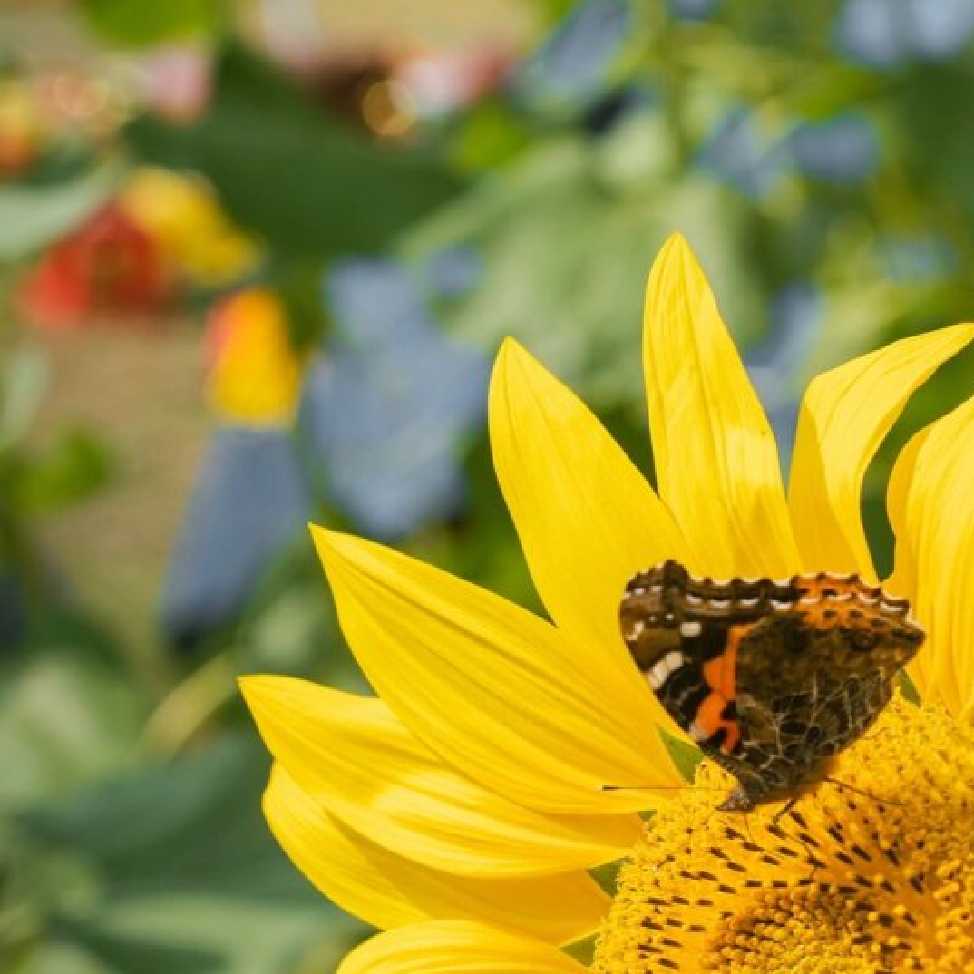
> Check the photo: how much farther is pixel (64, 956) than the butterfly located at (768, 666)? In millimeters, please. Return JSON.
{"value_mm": 343}
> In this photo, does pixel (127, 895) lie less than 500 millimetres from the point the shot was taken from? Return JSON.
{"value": false}
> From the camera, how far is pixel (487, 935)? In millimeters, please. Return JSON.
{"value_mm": 477}
